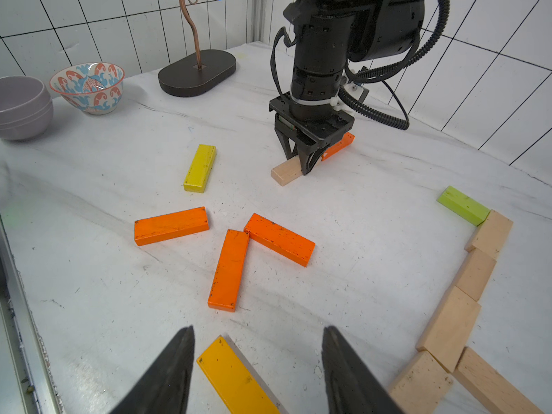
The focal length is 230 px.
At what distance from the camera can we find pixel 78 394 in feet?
0.618

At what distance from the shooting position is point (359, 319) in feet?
0.867

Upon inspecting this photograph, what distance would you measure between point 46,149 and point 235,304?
1.295 ft

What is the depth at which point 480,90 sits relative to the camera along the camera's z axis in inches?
18.53

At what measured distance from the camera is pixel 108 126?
40.4cm

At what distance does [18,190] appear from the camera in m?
0.299

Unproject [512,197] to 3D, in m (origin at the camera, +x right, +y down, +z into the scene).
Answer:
(0.395, -0.015, 0.423)

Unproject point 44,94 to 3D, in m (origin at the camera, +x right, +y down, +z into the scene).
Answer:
(-0.367, -0.166, 0.336)

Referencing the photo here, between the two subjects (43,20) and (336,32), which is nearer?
(336,32)

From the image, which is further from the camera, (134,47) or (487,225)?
(134,47)

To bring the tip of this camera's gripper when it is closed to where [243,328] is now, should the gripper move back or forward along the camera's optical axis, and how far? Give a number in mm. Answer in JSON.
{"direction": "forward", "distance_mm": 146}

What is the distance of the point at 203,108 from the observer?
1.546ft

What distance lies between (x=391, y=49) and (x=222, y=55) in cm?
46.5

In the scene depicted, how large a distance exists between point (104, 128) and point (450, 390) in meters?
0.587

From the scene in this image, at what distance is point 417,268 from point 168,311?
0.307 m

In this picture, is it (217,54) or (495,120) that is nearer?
(495,120)

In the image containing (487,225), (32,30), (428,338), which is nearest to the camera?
(428,338)

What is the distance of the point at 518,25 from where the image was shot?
0.404 metres

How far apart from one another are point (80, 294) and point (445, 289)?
42.3 centimetres

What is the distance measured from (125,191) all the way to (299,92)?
0.272 meters

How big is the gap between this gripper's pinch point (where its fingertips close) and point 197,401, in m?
0.165

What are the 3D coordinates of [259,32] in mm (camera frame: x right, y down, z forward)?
(-56, -523, 742)

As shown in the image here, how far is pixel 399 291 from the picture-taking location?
0.291 m

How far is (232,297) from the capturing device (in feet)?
0.796

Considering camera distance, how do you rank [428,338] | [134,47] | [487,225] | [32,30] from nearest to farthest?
[428,338] < [487,225] < [32,30] < [134,47]

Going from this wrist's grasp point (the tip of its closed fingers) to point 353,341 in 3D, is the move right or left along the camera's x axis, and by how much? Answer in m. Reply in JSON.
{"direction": "right", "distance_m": 0.087}

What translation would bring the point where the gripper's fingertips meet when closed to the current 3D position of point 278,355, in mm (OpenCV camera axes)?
(9, 87, 136)
